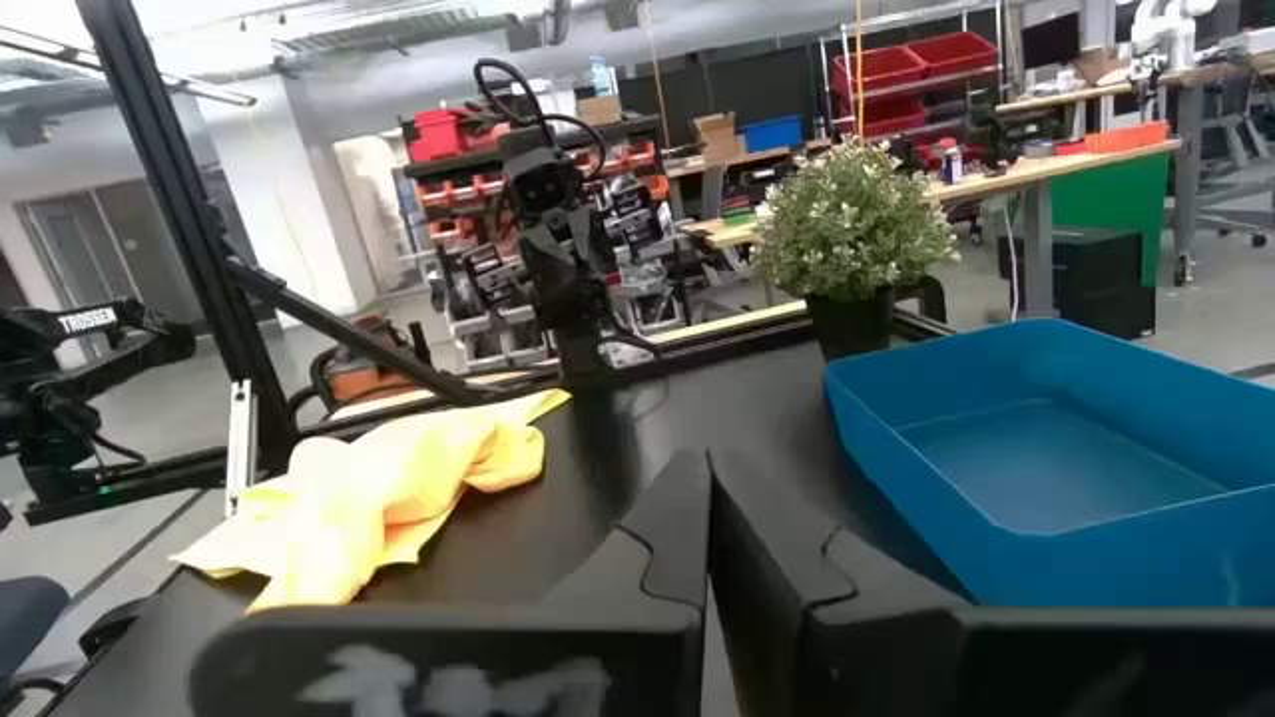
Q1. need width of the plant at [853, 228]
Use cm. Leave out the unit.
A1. 16.5

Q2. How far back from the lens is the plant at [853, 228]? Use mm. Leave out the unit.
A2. 551

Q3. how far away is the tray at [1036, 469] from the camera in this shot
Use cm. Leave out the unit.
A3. 42.1

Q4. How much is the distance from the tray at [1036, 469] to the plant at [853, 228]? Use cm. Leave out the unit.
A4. 23.9

